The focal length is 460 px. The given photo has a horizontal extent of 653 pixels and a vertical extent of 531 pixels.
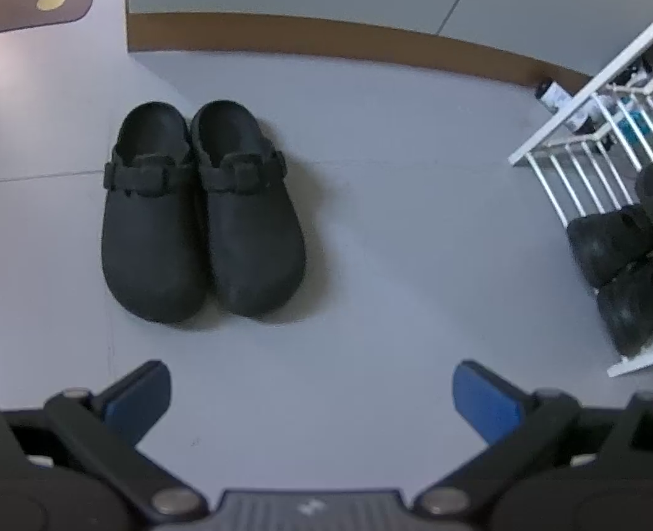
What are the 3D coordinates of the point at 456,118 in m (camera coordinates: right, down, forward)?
(0.232, -0.261, 0.765)

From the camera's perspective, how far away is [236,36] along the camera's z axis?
2.129 ft

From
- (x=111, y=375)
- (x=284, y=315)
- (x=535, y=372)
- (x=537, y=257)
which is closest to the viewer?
(x=111, y=375)

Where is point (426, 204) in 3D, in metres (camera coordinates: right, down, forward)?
(0.151, -0.091, 0.671)

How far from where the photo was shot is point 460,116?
0.769 meters

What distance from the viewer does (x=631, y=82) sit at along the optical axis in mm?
783

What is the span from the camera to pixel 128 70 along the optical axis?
0.617 meters

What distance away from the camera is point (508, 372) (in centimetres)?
60.7

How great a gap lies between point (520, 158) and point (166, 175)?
0.597 m

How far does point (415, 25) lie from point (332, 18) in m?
0.143

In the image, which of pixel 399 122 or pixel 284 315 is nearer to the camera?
pixel 284 315

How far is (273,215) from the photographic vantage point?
1.707 ft

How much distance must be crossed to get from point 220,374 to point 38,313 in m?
0.231

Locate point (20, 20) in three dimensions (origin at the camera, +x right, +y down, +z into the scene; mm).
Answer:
(-547, -441, 598)

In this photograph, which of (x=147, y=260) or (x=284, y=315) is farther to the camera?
(x=284, y=315)

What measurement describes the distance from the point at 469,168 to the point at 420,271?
0.226 m

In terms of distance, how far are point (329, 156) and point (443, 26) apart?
317mm

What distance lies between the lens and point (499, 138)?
78.0 cm

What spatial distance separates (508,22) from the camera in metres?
0.683

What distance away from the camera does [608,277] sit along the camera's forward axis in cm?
62.0

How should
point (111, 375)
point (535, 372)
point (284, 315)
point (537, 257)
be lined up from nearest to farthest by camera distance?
point (111, 375), point (284, 315), point (535, 372), point (537, 257)

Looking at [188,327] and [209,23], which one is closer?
[188,327]

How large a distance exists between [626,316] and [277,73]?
2.179ft
